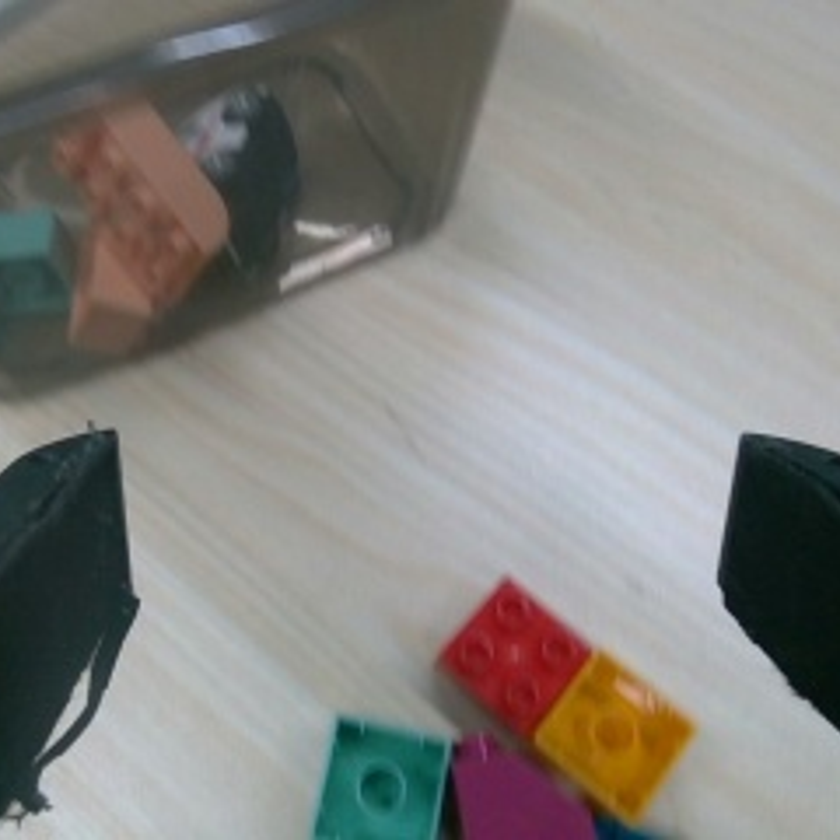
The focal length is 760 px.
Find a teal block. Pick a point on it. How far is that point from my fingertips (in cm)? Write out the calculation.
Where the fingertips would meet: at (416, 463), depth: about 11.2 cm
Teal block: at (390, 761), depth: about 20.3 cm
Ahead = object depth - fingertip depth = 20.3 - 11.2 = 9.1 cm
Right of the fingertips: about 0.0 cm
Down from the fingertips: about 8.5 cm
Total distance = sqrt(ahead^2 + right^2 + down^2) = sqrt(9.1^2 + 0.0^2 + 8.5^2) = 12.5 cm
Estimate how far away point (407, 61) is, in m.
0.201
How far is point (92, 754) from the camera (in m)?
0.222
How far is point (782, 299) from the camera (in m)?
0.281
